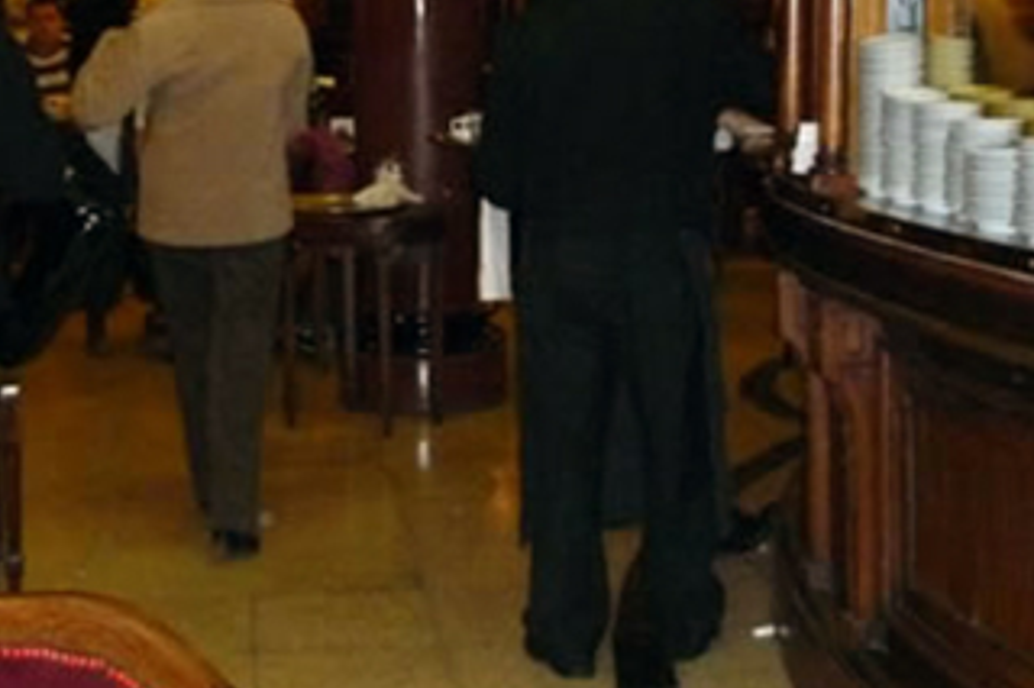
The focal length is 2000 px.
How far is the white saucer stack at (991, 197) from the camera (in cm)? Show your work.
Opposite edges: (993, 145), (987, 237)
Physical size ≈ 15.3 cm
Size in the image = √((993 - 987)² + (237 - 145)²) = 92 px
Distance from the camera = focal length · physical size / size in the image = 2000 · 15.3 / 92 = 332.6 cm
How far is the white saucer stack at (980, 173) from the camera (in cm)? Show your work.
Opposite edges: (988, 117), (979, 230)
Physical size ≈ 19.4 cm
Size in the image = √((988 - 979)² + (230 - 117)²) = 113 px
Distance from the camera = focal length · physical size / size in the image = 2000 · 19.4 / 113 = 343.4 cm
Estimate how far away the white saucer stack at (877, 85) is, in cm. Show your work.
Opposite edges: (891, 31), (884, 199)
Physical size ≈ 32.8 cm
Size in the image = √((891 - 884)² + (199 - 31)²) = 168 px
Distance from the camera = focal length · physical size / size in the image = 2000 · 32.8 / 168 = 390.5 cm
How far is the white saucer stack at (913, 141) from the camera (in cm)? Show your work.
Opposite edges: (917, 87), (895, 208)
Physical size ≈ 23.0 cm
Size in the image = √((917 - 895)² + (208 - 87)²) = 123 px
Distance from the camera = focal length · physical size / size in the image = 2000 · 23.0 / 123 = 374.0 cm
